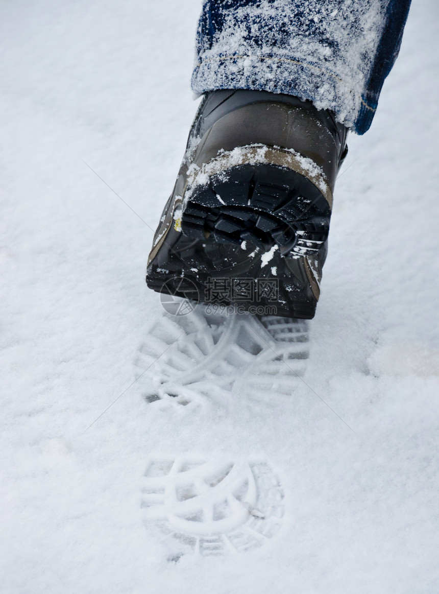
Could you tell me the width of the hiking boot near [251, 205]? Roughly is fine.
133mm.
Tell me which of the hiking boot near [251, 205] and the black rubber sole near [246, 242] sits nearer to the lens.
The hiking boot.
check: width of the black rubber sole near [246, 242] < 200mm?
Yes.
